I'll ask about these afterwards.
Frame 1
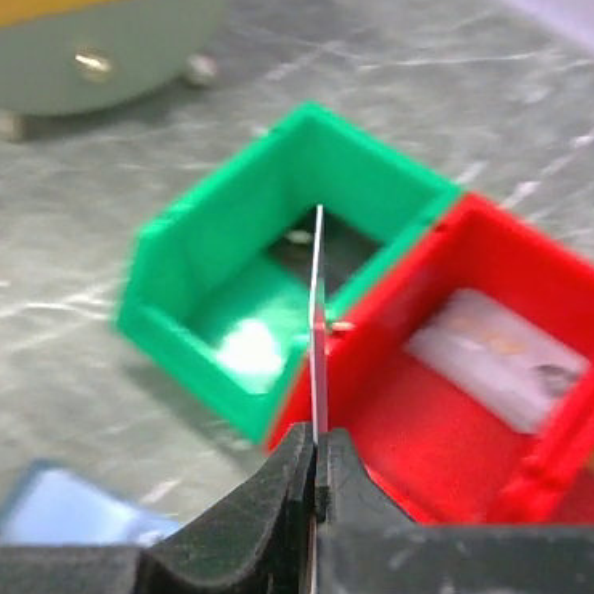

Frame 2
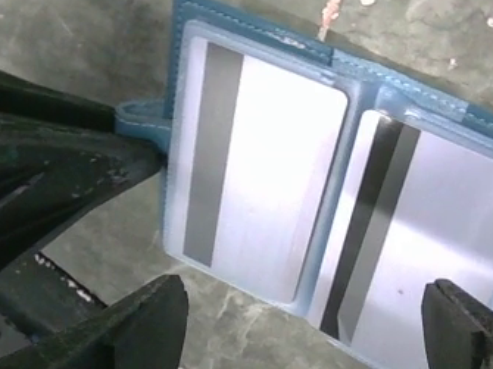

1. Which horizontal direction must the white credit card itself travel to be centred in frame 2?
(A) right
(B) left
B
